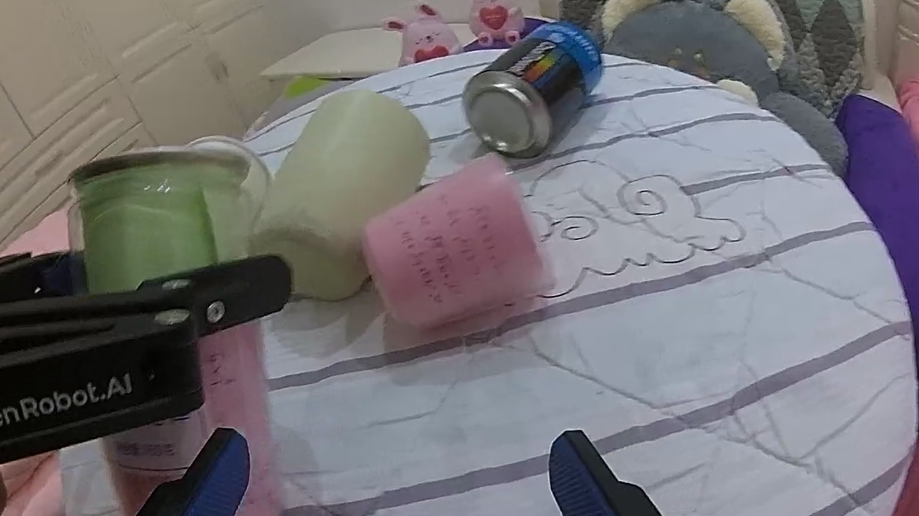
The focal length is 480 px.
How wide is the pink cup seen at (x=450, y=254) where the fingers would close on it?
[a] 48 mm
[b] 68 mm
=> b
